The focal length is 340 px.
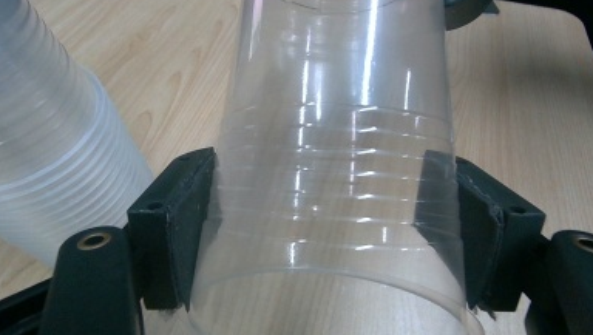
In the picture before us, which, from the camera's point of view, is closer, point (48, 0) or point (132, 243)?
point (132, 243)

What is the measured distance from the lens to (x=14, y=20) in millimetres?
97

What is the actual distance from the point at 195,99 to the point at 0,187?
6.63 inches

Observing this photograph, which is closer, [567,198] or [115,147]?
[115,147]

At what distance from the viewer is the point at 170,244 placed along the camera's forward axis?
0.072m

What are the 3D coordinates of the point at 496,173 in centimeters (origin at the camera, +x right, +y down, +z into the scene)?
(13.7, 0.4, 23.3)

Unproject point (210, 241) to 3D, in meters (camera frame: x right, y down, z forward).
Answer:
(-0.022, 0.019, 0.087)

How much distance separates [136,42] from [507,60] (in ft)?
1.129

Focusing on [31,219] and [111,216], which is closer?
[31,219]

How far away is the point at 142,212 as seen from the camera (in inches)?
2.73

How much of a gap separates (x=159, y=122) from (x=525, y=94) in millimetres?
297

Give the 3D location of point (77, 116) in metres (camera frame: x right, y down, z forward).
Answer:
(-0.083, -0.019, 0.123)

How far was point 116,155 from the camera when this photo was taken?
0.476 feet

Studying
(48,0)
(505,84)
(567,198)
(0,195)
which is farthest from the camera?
(48,0)

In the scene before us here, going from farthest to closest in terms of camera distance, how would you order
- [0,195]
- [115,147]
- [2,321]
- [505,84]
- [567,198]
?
[505,84] → [567,198] → [115,147] → [0,195] → [2,321]

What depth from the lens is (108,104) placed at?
140mm

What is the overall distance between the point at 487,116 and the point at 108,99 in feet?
0.856

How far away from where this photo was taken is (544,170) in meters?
0.236

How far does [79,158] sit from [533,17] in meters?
0.428

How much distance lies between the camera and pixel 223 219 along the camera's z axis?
8.7 cm

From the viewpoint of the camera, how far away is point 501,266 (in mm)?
73

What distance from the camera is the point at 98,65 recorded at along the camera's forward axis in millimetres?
290

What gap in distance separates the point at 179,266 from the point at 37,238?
10.5 cm
